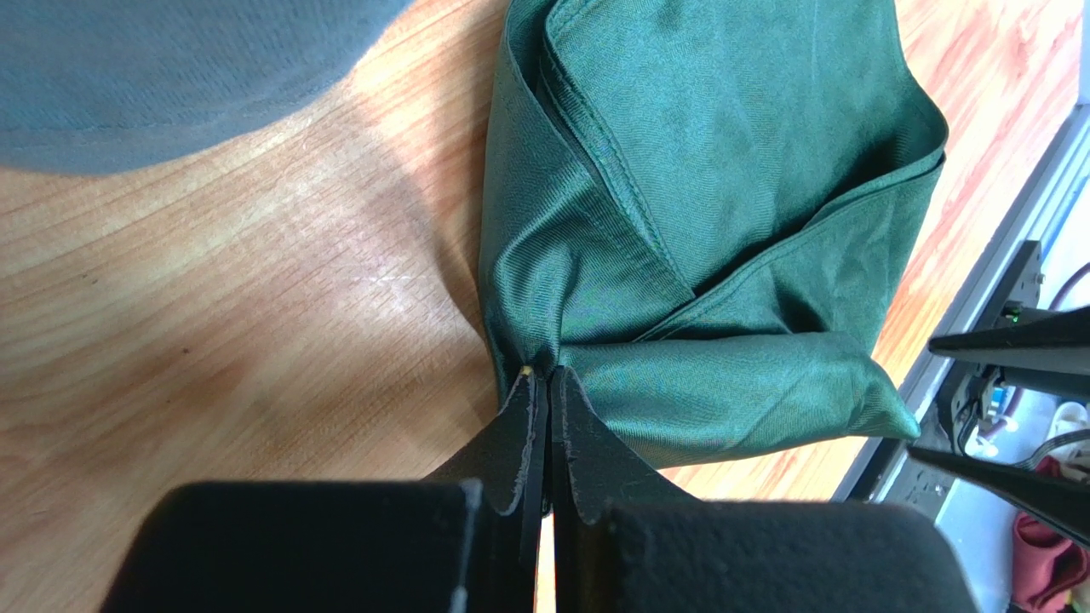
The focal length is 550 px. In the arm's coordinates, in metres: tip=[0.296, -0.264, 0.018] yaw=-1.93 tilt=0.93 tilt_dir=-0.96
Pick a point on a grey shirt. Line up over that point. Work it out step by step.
Grey shirt: pixel (167, 64)
Going straight down, the gripper lands at: (525, 372)
Error right in the image ≈ -0.080 m
Error up in the image ≈ 0.068 m
Image right, in the arm's axes = (cos(yaw), sin(yaw)) = (cos(-1.93), sin(-1.93)) = (-0.352, -0.936)
Image up, in the arm's axes = (-sin(yaw), cos(yaw)) = (0.936, -0.352)
Move = error right × image right + error up × image up = -0.080 × (-0.352, -0.936) + 0.068 × (0.936, -0.352) = (0.092, 0.051) m
New position = tip + move = (0.296, -0.264) + (0.092, 0.051) = (0.388, -0.213) m
Length of the move = √(0.092² + 0.051²) = 0.105 m
Lined up before moving (within 0.02 m)? 0.105 ≥ 0.02, so no
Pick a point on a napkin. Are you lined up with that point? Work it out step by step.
Napkin: pixel (717, 191)
Going straight down, the gripper lands at: (525, 372)
Error right in the image ≈ 0.080 m
Error up in the image ≈ 0.054 m
Image right, in the arm's axes = (cos(yaw), sin(yaw)) = (cos(-1.93), sin(-1.93)) = (-0.352, -0.936)
Image up, in the arm's axes = (-sin(yaw), cos(yaw)) = (0.936, -0.352)
Move = error right × image right + error up × image up = 0.080 × (-0.352, -0.936) + 0.054 × (0.936, -0.352) = (0.022, -0.094) m
New position = tip + move = (0.296, -0.264) + (0.022, -0.094) = (0.318, -0.358) m
Length of the move = √(0.022² + (-0.094)²) = 0.097 m
Lined up (within 0.02 m)? 0.097 ≥ 0.02, so no
